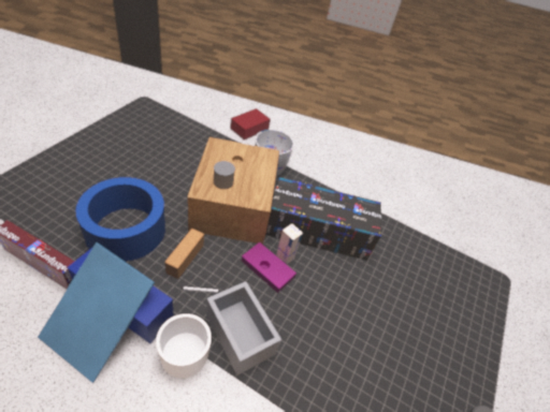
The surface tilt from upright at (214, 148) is 90°.
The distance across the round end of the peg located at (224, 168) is 0.03 m.
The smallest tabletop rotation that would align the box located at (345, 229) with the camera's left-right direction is 11°.
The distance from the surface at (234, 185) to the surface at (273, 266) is 0.12 m.
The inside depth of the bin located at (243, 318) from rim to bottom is 0.03 m.
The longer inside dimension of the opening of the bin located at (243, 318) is 0.07 m.
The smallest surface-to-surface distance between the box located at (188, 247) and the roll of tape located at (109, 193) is 0.03 m.
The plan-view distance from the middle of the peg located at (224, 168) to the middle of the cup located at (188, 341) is 0.20 m.
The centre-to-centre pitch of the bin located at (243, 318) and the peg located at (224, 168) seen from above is 0.18 m.
